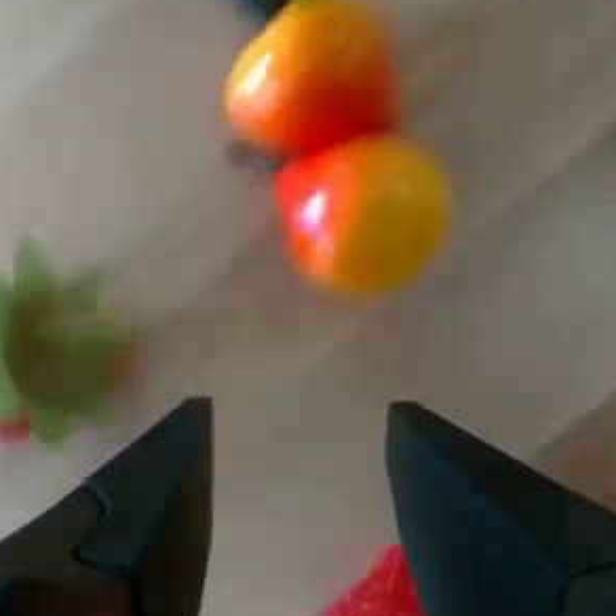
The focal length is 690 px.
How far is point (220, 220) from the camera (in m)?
0.153
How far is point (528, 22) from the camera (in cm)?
14.6
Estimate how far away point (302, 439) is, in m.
0.149
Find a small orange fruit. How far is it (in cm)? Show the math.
Pixel: (309, 93)
Opposite edges: (223, 93), (387, 50)
Apparent span = √((387 − 223)² + (93 − 50)²) = 170 px
Real span ≈ 3.3 cm
Depth = focal length × real span ÷ apparent span = 690 × 3.3 ÷ 170 = 13.4 cm
